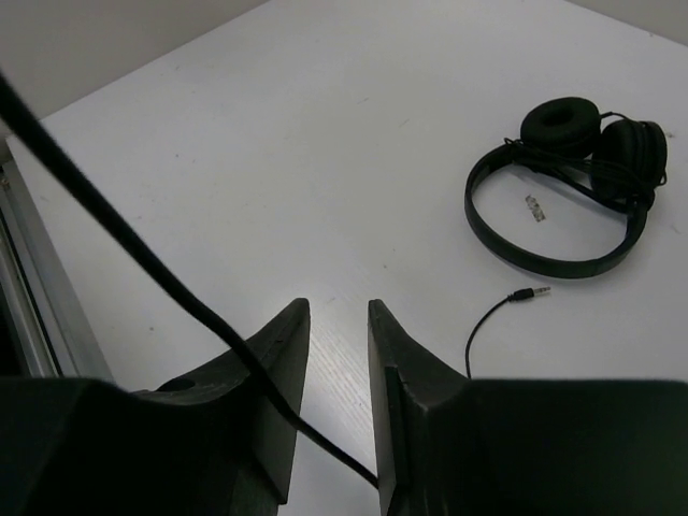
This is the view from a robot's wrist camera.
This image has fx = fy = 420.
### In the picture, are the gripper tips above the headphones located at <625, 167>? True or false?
false

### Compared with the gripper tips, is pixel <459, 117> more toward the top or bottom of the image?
top

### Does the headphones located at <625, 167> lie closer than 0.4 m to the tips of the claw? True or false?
true

